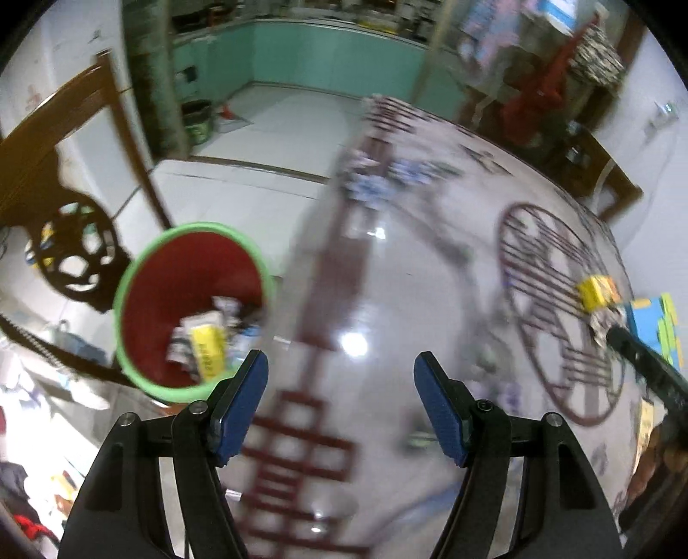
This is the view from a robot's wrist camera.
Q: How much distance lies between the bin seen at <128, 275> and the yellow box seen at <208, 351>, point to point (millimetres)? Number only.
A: 177
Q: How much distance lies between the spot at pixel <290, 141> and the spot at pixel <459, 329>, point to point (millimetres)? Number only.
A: 1679
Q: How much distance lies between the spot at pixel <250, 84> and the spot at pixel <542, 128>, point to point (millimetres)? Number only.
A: 2509
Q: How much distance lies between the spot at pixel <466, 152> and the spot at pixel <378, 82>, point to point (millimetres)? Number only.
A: 2102
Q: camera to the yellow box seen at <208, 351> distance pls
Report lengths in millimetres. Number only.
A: 383
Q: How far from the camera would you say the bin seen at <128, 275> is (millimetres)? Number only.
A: 292
